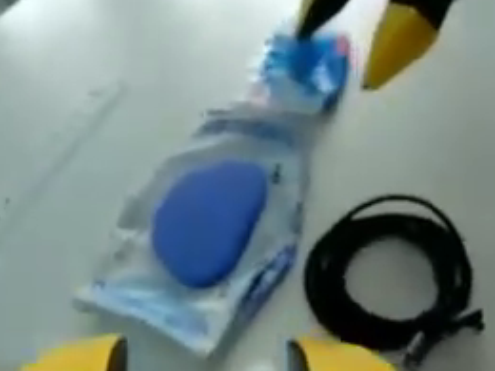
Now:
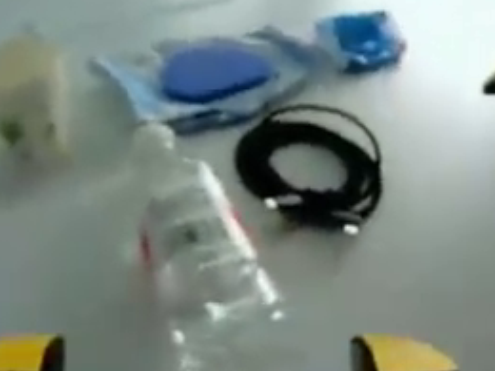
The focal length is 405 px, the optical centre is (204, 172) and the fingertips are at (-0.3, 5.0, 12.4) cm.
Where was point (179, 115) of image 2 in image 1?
[231, 312]
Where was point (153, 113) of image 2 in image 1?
[201, 332]
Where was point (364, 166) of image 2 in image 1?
[447, 249]
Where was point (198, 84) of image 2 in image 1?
[213, 248]
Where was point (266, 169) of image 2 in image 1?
[353, 307]
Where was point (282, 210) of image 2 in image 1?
[411, 359]
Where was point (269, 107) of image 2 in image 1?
[301, 229]
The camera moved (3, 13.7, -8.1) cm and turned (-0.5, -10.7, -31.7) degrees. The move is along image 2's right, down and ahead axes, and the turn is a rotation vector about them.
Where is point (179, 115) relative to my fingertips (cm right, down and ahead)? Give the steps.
In image 1: (231, 312)
Lens distortion: small
With the camera's turn undone = (231, 312) rotated by (0.5, 10.7, 31.7) degrees = (226, 324)
Disparity in y = 324 - 115 = 209 px
Pixels from centre = 324 - 172 = 152 px
Depth = (focal length · move down - pixels from centre · move ahead) / disparity = (405 · 13.7 - 152 · (-8.1)) / 209 = (5548.5 - (-1231.2)) / 209 = 6779.7 / 209 = 32.4 cm
Right of the camera = (x - centre x) · depth / focal length = (179 - 204) · 32.4 / 405 = -2.0 cm
Down from the camera = (y - centre y) · depth / focal length = (115 - 172) · 32.4 / 405 = -4.6 cm
From the fingertips = (right, down, depth) - fingertips = (-2.0, -4.6, 32.4) - (-0.3, 5.0, 12.4) = (-1.7, -9.6, 20.0) cm
Is that point where the fingertips would close? no
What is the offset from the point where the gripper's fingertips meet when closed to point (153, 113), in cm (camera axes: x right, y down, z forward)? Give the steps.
In image 1: (201, 332)
Lens distortion: small
With the camera's turn undone = (201, 332) rotated by (0.5, 10.7, 31.7) degrees = (191, 323)
Disparity in y = 323 - 113 = 210 px
Pixels from centre = 323 - 172 = 151 px
Depth = (focal length · move down - pixels from centre · move ahead) / disparity = (405 · 13.7 - 151 · (-8.1)) / 210 = (5548.5 - (-1223.1)) / 210 = 6771.6 / 210 = 32.2 cm
Right of the camera = (x - centre x) · depth / focal length = (153 - 204) · 32.2 / 405 = -4.1 cm
Down from the camera = (y - centre y) · depth / focal length = (113 - 172) · 32.2 / 405 = -4.7 cm
From the fingertips = (right, down, depth) - fingertips = (-4.1, -4.7, 32.2) - (-0.3, 5.0, 12.4) = (-3.8, -9.7, 19.8) cm
Is that point where the fingertips would close? no
